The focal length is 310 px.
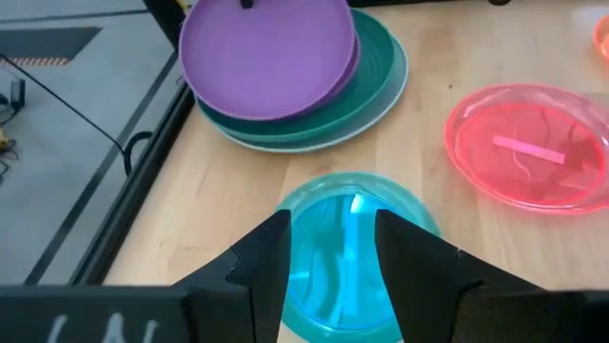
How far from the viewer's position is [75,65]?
241.8 centimetres

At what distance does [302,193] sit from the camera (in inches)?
12.25

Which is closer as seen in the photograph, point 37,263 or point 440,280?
point 440,280

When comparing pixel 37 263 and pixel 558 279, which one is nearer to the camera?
pixel 558 279

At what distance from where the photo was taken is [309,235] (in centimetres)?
29.1

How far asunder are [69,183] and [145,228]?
1.81 metres

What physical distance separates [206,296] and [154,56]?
2.65 metres

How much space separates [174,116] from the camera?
39.5 centimetres

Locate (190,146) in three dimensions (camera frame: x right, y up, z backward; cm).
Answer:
(-14.5, 3.5, -38.4)

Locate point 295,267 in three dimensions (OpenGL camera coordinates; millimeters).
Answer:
(-10, -83, -277)

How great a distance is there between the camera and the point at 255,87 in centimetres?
36.6

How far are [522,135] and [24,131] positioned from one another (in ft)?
9.13

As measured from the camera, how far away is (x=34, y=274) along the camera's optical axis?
1.42m

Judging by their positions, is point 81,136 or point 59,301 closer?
point 59,301

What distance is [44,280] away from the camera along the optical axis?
139.0 centimetres

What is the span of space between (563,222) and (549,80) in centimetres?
17.9

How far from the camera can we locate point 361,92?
0.34 m
